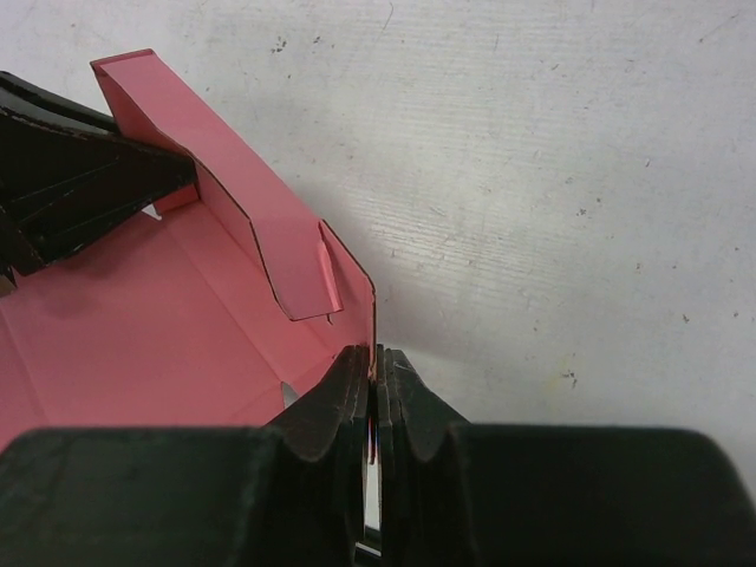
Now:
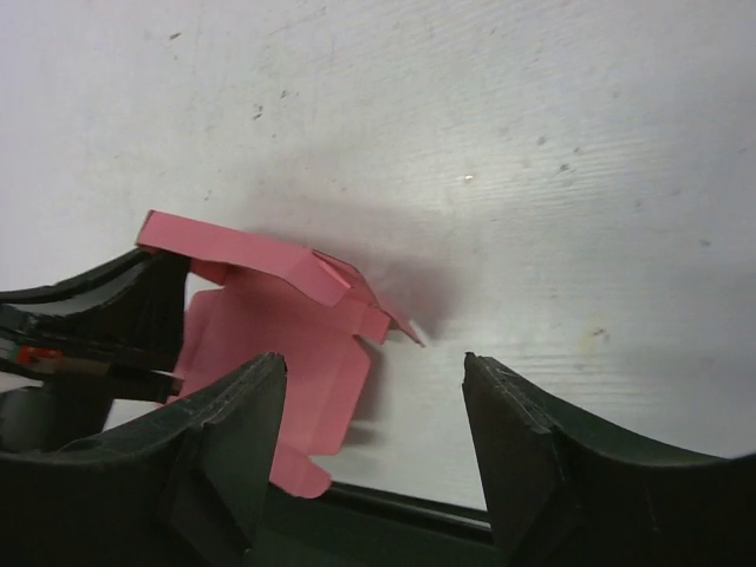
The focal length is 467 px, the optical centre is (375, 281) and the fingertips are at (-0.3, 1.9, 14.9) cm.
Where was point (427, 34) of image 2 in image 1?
[490, 44]
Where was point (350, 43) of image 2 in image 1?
[409, 20]
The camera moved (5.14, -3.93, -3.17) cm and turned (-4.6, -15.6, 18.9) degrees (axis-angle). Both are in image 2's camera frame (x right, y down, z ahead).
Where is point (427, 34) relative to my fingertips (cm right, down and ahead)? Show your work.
In image 1: (490, 44)
Lens distortion: small
Without the rotation = (490, 44) rotated by (4.6, 15.6, -18.9) degrees = (539, -80)
Parallax in y = -80 - 34 = -114 px
Pixels from centre = -80 - 281 = -361 px
Depth = (focal length * move down - pixels from centre * move ahead) / parallax = (467 * (-3.93) - (-361) * (-3.17)) / (-114) = (-1835.31 - 1144.37) / (-114) = -2979.68 / (-114) = 26.1 cm
Right of the camera: about 2.9 cm
Down from the camera: about -14.0 cm
From the fingertips = (right, down, depth) - fingertips = (2.9, -14.0, 26.1) - (-0.3, 1.9, 14.9) = (3.2, -15.9, 11.2) cm
Would the fingertips close on that exact spot? no
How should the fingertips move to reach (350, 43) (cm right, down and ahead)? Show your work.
In image 1: (409, 20)
Lens distortion: small
Without the rotation = (409, 20) rotated by (4.6, 15.6, -18.9) degrees = (442, -59)
Parallax in y = -59 - 43 = -102 px
Pixels from centre = -59 - 281 = -340 px
Depth = (focal length * move down - pixels from centre * move ahead) / parallax = (467 * (-3.93) - (-340) * (-3.17)) / (-102) = (-1835.31 - 1077.8) / (-102) = -2913.11 / (-102) = 28.6 cm
Right of the camera: about -1.6 cm
Down from the camera: about -14.8 cm
From the fingertips = (right, down, depth) - fingertips = (-1.6, -14.8, 28.6) - (-0.3, 1.9, 14.9) = (-1.3, -16.7, 13.7) cm
Would the fingertips close on that exact spot? no
